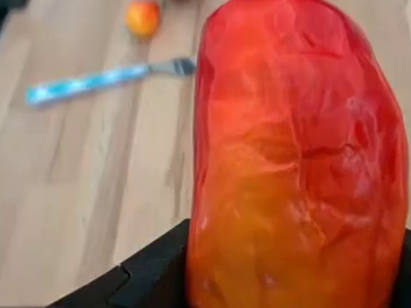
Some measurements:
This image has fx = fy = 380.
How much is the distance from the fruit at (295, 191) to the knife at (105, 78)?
Around 320mm.
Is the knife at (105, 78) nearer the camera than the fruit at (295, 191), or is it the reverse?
The fruit.
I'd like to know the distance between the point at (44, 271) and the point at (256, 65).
Around 273mm.
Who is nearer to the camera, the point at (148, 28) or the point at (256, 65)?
The point at (256, 65).
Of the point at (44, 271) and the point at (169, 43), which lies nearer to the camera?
The point at (44, 271).
